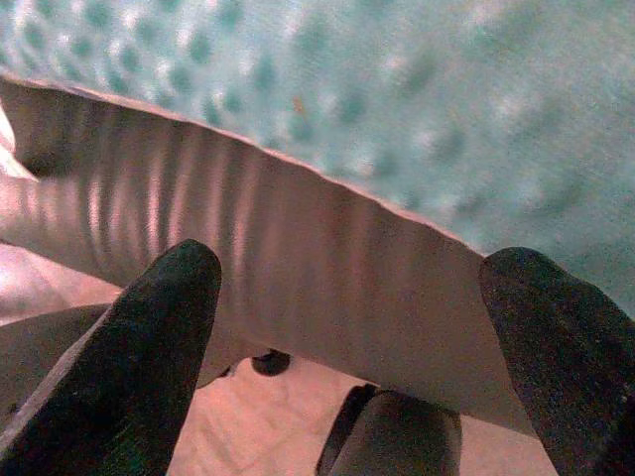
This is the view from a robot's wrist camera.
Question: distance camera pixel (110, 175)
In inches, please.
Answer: ~9.3 inches.

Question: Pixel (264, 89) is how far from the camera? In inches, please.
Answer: ~4.5 inches.

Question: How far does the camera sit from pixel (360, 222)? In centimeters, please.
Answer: ~18.1 centimeters.

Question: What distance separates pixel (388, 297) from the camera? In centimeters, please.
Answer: ~17.9 centimeters.

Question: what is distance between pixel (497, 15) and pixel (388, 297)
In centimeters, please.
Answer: ~12.3 centimeters.

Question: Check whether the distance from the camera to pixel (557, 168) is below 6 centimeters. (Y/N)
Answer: N.

